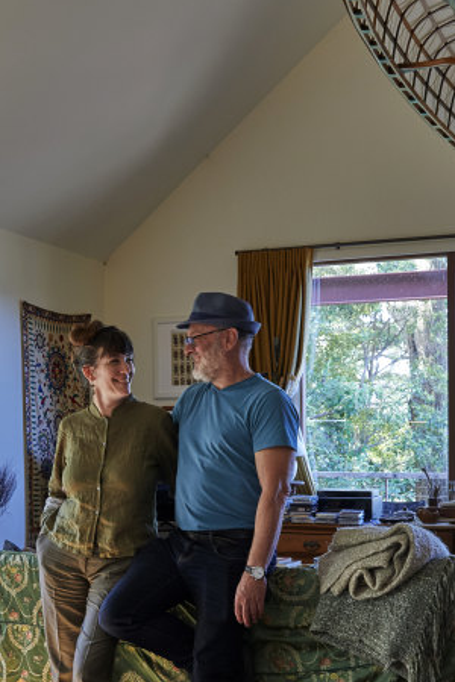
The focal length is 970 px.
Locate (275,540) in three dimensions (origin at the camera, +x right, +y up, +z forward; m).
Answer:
(0.14, -0.59, 2.82)

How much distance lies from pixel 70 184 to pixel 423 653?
4766mm

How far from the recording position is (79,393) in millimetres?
7441

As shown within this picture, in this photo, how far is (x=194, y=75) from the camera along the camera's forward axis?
21.8 ft

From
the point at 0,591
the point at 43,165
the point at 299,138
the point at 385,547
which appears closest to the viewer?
the point at 385,547

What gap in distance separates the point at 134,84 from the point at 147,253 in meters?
1.80

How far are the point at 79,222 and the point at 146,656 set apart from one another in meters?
4.59

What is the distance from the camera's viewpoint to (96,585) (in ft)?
10.1

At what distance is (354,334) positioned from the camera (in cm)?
729

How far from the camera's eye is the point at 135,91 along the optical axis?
634 centimetres

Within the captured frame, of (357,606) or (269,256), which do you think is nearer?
(357,606)

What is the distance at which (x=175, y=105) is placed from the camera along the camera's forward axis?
6.79 meters

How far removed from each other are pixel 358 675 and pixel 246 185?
17.1 feet

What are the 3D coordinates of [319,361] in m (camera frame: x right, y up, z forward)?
(0.69, -0.16, 7.34)

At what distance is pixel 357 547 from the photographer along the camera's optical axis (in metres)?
2.83

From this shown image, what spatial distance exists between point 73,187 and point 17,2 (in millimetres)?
1825

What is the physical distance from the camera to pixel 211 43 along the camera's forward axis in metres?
6.46

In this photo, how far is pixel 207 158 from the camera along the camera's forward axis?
7.74 metres

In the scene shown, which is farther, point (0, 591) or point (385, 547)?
point (0, 591)

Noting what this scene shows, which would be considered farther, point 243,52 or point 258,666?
point 243,52

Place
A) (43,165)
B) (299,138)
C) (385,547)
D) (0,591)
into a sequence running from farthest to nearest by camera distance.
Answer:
(299,138) > (43,165) > (0,591) > (385,547)

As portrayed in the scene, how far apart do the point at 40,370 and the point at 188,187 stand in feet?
6.36

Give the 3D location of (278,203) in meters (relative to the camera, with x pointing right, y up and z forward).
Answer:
(0.38, 1.02, 7.47)
